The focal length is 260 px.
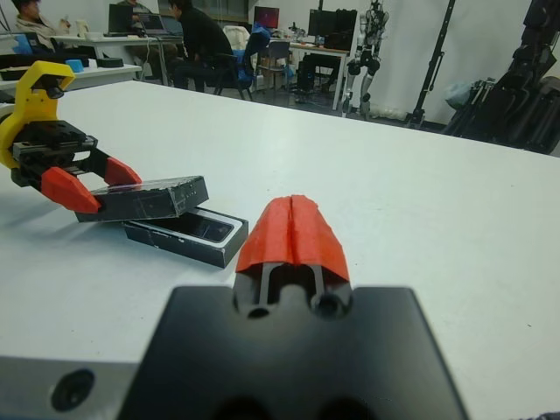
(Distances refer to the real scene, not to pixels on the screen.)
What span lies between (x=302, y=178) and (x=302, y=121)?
0.921 ft

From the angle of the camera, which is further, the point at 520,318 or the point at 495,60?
the point at 495,60

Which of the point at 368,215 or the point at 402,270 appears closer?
the point at 402,270

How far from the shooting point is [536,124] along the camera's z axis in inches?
89.10

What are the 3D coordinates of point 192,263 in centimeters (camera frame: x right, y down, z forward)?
(-8.7, 3.4, 23.9)

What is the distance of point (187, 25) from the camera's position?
214.3cm

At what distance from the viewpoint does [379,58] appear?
269.7 centimetres

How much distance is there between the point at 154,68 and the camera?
2.75m

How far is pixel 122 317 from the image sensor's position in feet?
0.63

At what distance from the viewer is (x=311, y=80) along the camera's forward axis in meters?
3.66

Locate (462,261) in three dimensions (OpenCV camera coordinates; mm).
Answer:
(180, 36, 269)

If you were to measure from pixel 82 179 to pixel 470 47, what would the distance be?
3.48m

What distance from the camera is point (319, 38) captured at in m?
3.28

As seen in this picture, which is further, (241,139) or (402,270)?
(241,139)

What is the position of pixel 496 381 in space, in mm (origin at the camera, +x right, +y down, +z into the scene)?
(143, 106, 175)

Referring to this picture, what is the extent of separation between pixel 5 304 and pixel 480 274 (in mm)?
410

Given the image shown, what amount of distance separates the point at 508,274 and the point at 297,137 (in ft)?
1.32

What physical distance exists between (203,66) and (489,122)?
225.8 cm

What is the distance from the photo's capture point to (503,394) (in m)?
0.17

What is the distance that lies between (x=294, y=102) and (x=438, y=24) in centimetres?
163.9

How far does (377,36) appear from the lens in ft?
8.34

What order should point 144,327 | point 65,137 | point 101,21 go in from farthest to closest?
point 101,21 > point 65,137 > point 144,327

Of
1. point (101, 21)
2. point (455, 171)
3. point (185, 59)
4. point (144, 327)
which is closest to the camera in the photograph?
point (144, 327)
